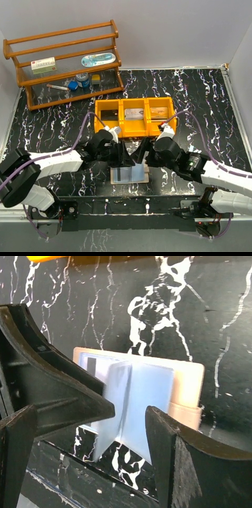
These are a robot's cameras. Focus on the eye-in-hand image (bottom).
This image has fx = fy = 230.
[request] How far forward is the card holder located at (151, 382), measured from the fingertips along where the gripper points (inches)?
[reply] Still 2.7 in.
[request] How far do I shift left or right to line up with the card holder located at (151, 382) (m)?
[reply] About 0.060 m right.
